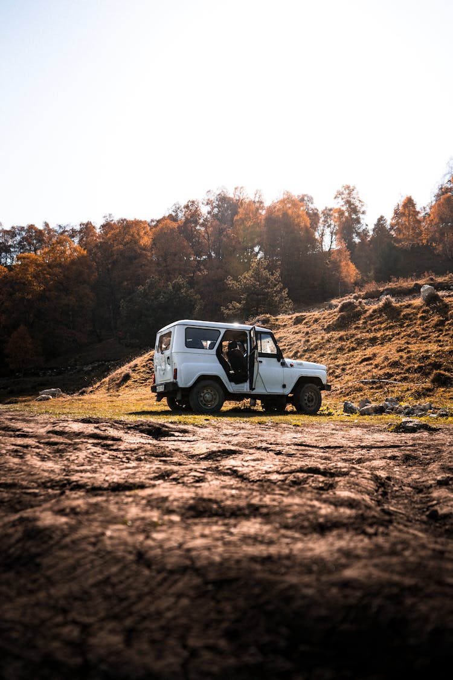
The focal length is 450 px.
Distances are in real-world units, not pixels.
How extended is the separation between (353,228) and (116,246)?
33.0 meters

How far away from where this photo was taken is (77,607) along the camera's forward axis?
63.1 inches

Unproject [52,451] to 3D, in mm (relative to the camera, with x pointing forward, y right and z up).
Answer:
(3918, -1497, -963)

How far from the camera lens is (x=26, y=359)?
40.7m

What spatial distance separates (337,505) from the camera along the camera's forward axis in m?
2.61

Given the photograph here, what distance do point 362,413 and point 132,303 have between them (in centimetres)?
2892

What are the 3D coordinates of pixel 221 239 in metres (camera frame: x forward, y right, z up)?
(53.16, -0.60, 11.73)

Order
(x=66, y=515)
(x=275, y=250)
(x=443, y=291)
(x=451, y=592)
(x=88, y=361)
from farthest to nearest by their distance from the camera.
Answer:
(x=275, y=250) > (x=88, y=361) > (x=443, y=291) > (x=66, y=515) > (x=451, y=592)

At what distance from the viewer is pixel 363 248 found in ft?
205

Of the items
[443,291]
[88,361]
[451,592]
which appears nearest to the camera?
[451,592]

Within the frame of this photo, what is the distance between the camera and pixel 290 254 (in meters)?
49.7

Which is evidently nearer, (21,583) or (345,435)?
(21,583)

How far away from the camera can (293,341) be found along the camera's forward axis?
74.1 ft

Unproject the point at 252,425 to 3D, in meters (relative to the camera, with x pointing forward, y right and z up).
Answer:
(8.11, 0.47, -1.52)

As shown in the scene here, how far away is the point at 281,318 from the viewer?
28562mm

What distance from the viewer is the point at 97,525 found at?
7.26ft

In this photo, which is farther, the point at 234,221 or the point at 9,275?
the point at 234,221

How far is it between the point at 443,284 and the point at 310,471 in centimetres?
2740

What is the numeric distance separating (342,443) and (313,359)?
14454 millimetres

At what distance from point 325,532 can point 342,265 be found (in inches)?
1947

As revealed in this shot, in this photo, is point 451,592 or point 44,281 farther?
point 44,281

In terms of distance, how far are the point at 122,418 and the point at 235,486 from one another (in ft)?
16.4

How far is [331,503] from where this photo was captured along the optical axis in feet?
8.64
